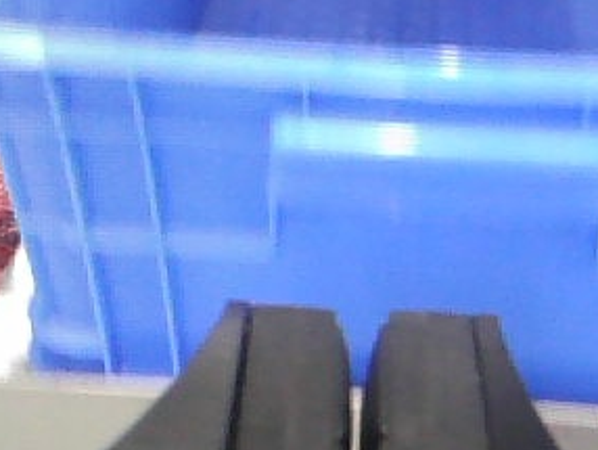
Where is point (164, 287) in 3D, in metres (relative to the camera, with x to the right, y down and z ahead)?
(-0.049, 0.023, 0.382)

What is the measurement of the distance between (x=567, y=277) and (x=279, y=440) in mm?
279

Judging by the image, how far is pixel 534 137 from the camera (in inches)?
12.08

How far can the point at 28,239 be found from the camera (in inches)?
15.35

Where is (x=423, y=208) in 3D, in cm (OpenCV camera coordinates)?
(4.0, -0.5, 33.2)

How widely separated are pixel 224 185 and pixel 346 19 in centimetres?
31.7

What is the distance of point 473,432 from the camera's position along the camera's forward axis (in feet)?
0.319

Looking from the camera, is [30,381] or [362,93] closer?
[362,93]

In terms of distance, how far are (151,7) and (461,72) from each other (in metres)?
0.263

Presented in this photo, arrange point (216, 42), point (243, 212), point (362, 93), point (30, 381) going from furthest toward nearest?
point (216, 42) > point (30, 381) > point (243, 212) > point (362, 93)

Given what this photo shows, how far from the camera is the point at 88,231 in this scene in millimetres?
374

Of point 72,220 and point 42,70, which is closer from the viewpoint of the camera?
point 42,70

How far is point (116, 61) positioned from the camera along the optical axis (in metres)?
0.314

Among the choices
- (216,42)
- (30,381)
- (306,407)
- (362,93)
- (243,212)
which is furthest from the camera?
(216,42)

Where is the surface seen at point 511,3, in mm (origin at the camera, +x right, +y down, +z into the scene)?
(135, -141, 647)

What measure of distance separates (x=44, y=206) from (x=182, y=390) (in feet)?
0.954

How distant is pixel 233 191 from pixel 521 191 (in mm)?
98

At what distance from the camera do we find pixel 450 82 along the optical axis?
0.986 ft

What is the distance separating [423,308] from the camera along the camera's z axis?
37.4 cm

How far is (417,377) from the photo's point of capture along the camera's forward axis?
0.105m

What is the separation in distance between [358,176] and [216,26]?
0.343 metres

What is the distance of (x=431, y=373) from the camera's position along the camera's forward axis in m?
0.106
